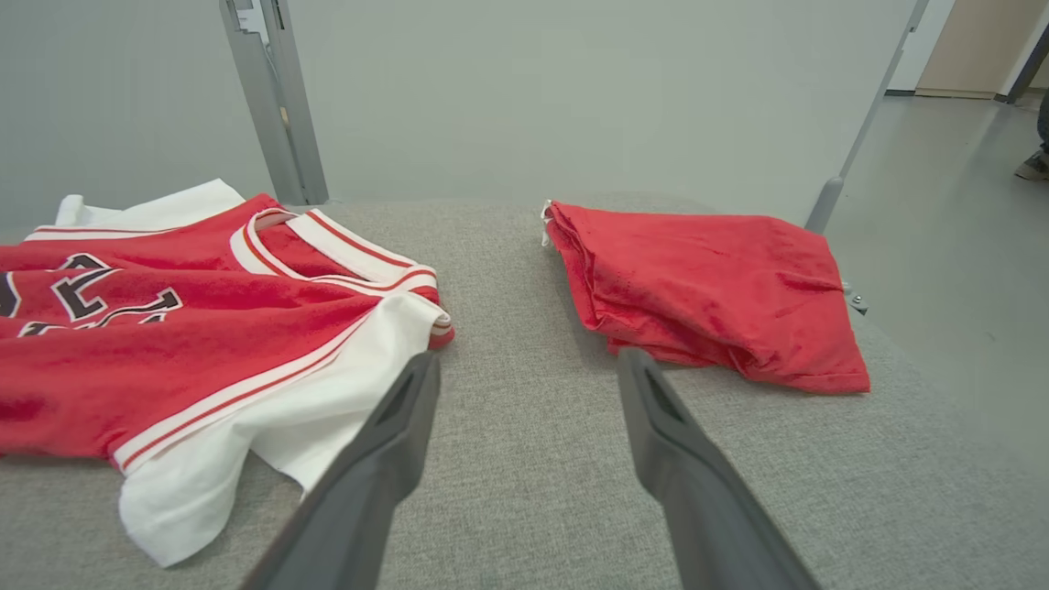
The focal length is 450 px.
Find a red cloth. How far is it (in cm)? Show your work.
Pixel: (709, 289)
Endpoints: (564, 260), (847, 315)
Size in the image = √((847 − 564)² + (315 − 260)²) = 288 px
Real size ≈ 15.7 cm
Depth = focal length × real size / size in the image = 450 × 15.7 / 288 = 24.5 cm
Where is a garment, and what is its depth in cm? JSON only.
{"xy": [156, 346], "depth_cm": 20.6}
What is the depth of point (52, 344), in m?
0.196
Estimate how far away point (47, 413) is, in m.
0.179
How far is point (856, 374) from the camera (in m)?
0.235
